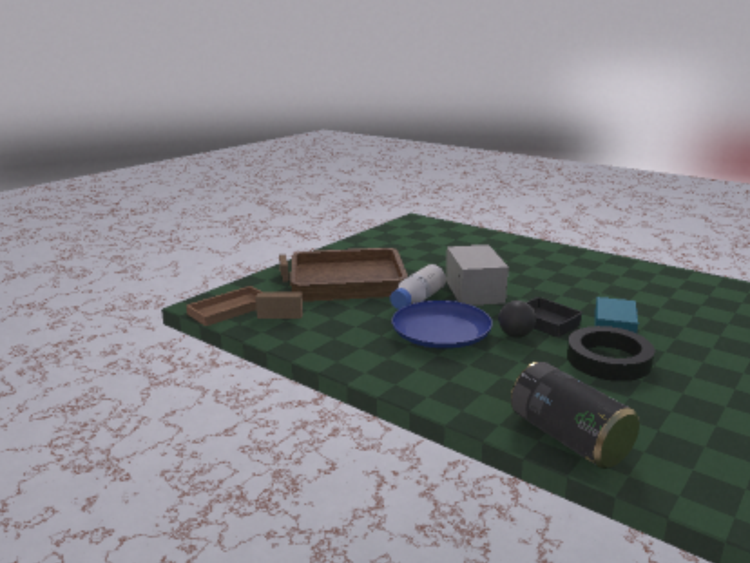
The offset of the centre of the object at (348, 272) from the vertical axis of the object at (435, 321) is 9.8 in.
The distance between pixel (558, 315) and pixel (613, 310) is 3.1 in.
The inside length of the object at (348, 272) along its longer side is 6.8 in.
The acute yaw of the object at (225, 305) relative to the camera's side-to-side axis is 42 deg.
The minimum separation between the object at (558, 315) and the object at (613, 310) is 0.8 in.
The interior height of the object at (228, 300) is 0.5 in.
